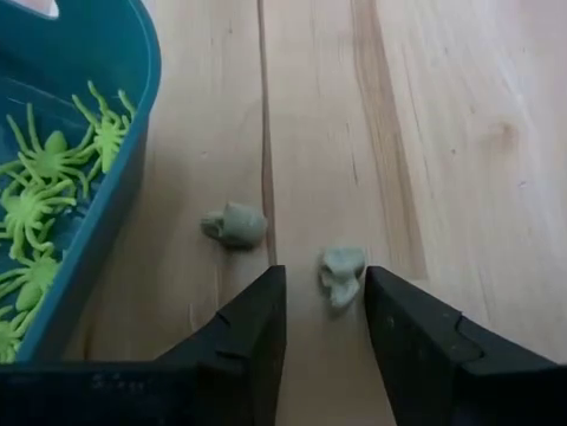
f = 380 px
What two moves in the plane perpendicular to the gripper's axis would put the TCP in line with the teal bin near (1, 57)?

left: 4.0 in, up: 2.4 in

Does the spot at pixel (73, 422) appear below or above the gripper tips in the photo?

below

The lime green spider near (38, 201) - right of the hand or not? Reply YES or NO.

NO

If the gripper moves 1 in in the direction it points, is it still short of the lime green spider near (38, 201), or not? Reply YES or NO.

NO

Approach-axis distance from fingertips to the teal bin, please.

1.2 in

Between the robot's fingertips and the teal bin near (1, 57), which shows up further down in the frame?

the robot's fingertips

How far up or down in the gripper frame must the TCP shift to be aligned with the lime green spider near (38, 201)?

up: 0.8 in

